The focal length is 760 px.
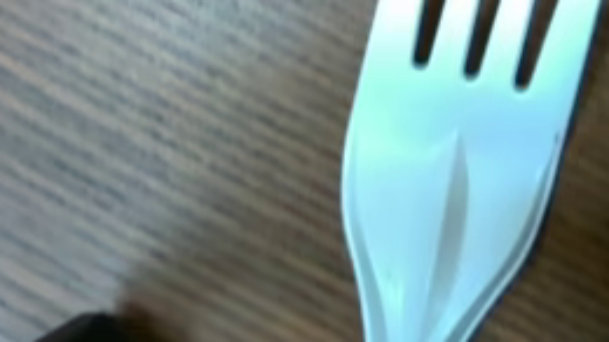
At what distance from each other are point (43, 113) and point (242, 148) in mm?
27

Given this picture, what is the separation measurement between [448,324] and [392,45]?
3.7cm

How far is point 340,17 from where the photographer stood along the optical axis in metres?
0.100

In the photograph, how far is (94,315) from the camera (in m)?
0.099

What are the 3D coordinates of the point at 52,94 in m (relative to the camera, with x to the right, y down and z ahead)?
(-0.033, -0.011, 0.108)

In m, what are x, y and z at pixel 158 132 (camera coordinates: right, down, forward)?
(-0.019, -0.005, 0.107)

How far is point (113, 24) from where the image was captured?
0.106 metres

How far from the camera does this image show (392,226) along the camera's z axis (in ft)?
0.330

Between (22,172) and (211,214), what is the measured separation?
0.026 m

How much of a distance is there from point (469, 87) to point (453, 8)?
0.034ft

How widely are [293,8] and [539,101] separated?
3.5 cm

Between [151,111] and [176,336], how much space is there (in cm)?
3.0

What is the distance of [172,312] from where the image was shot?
109 millimetres

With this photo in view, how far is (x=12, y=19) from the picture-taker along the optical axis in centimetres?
10.8

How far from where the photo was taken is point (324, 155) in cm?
10.3

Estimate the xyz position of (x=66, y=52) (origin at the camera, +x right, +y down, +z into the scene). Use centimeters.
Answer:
(-3.1, -1.6, 10.7)

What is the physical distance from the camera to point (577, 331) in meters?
0.100

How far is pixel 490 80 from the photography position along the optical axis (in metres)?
0.095
